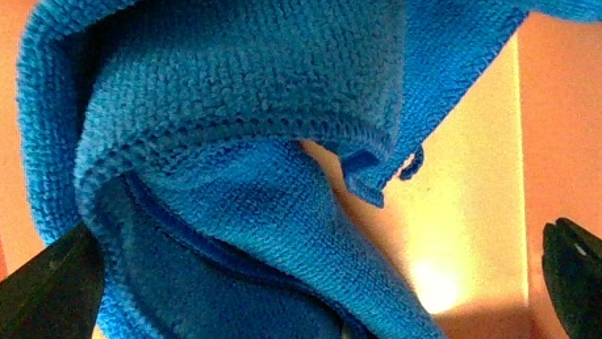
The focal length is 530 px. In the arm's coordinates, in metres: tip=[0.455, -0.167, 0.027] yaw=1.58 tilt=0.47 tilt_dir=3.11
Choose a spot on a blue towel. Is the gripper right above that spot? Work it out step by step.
Blue towel: pixel (287, 96)
Going straight down, the gripper lands at: (292, 176)
Offset right in the picture: about -0.007 m
Offset up in the picture: about 0.026 m
Picture right, in the arm's axes = (cos(yaw), sin(yaw)) = (cos(1.58), sin(1.58)) = (-0.009, 1.000)
Picture up, in the arm's axes = (-sin(yaw), cos(yaw)) = (-1.000, -0.009)
Move = offset right * picture right + offset up * picture up = -0.007 * (-0.009, 1.000) + 0.026 * (-1.000, -0.009) = (-0.026, -0.007) m
New position = tip + move = (0.455, -0.167) + (-0.026, -0.007) = (0.429, -0.174) m
Length of the move = sqrt((-0.026)^2 + (-0.007)^2) = 0.027 m
Lined up (within 0.02 m)? 0.027 >= 0.02, so no
